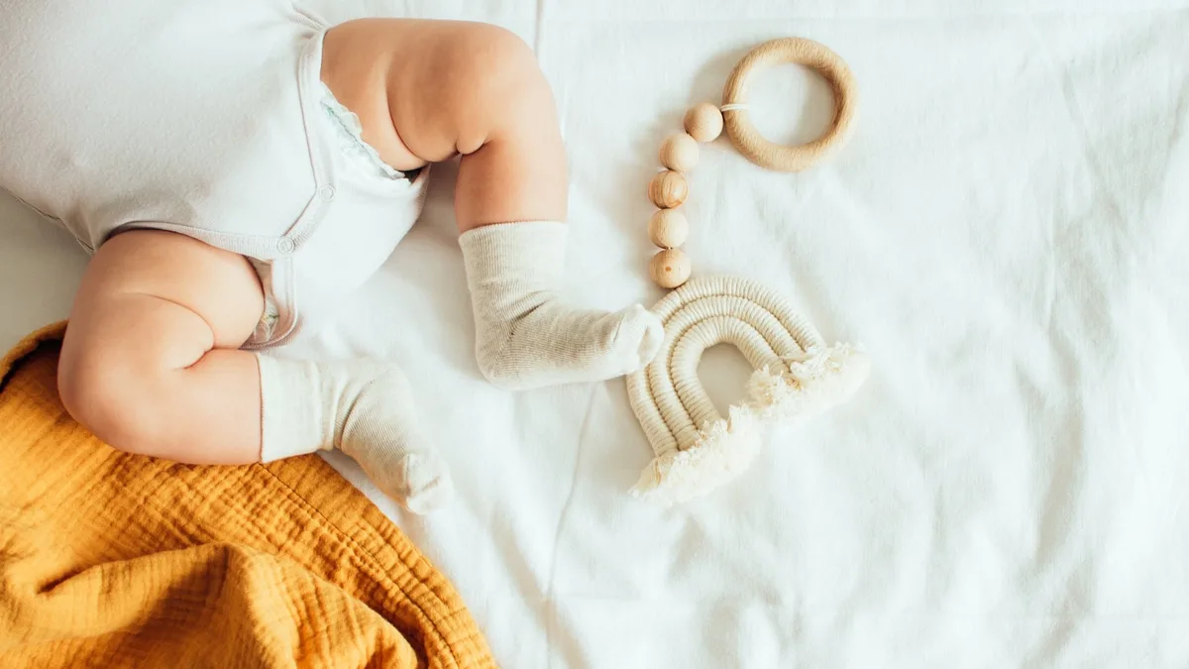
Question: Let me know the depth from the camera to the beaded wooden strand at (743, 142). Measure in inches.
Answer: It's roughly 26.0 in from the lens.

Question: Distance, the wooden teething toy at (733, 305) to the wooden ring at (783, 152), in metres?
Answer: About 0.084 m, straight-line.

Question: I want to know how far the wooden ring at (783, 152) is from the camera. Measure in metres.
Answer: 0.660 m or so.

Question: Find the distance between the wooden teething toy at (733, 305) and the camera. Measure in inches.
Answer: The camera is 25.3 in from the wooden teething toy at (733, 305).

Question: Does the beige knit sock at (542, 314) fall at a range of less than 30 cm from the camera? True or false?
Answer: False.

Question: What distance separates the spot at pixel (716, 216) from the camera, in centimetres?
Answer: It's roughly 66.7 cm from the lens.

